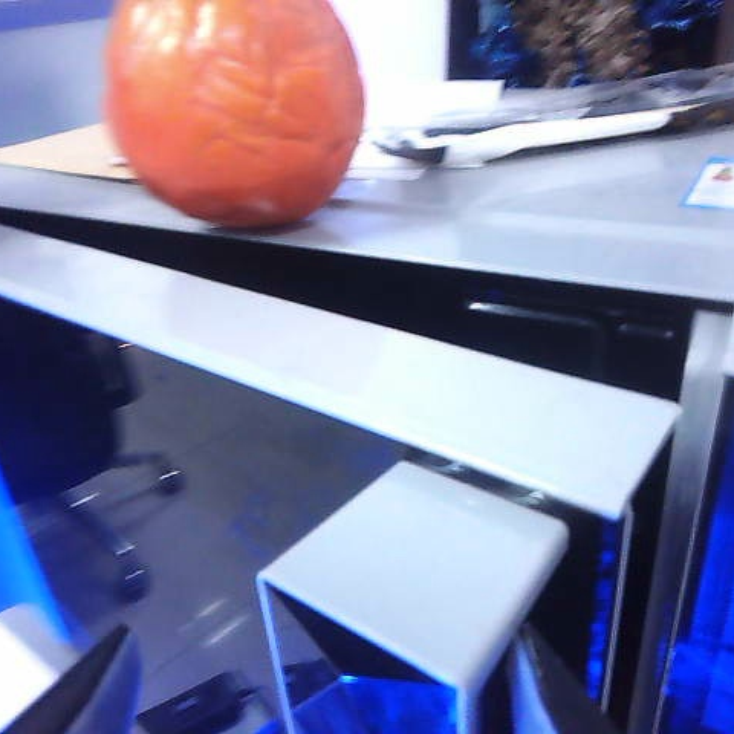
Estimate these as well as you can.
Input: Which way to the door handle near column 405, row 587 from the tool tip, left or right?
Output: Right.
